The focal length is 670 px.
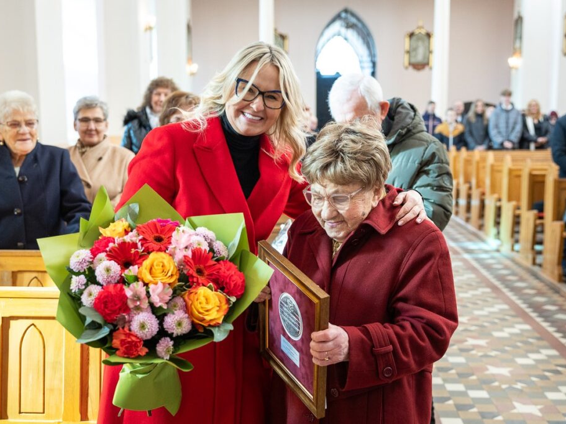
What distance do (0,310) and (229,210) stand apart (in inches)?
43.0

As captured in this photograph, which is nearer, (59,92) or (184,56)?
(59,92)

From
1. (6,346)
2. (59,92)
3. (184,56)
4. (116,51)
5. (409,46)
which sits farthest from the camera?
(409,46)

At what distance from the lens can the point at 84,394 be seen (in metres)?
2.59

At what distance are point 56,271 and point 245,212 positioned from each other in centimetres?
67

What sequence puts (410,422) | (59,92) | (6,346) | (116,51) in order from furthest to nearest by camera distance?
(116,51) → (59,92) → (6,346) → (410,422)

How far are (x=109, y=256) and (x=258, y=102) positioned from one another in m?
0.72

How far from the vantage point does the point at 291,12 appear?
21.7 metres

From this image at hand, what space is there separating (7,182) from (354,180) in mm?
2201

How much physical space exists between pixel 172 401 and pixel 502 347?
149 inches

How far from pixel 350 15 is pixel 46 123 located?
17.3 meters

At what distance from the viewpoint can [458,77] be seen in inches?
856

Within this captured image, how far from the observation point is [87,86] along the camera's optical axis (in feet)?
30.0

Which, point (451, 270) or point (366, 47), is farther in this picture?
point (366, 47)

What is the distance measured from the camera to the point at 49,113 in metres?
6.24

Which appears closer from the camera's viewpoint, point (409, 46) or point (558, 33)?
point (558, 33)

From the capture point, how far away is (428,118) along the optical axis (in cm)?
1678

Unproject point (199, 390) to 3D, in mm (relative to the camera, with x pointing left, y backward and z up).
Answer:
(248, -1982, -531)

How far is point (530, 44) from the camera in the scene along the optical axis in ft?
60.4

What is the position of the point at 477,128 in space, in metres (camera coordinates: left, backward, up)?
(-4.20, -14.47, 1.80)

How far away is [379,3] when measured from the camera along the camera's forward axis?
21817 mm

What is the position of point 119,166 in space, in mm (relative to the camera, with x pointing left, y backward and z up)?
(1047, -4254, 295)

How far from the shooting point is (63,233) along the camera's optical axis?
3.42m
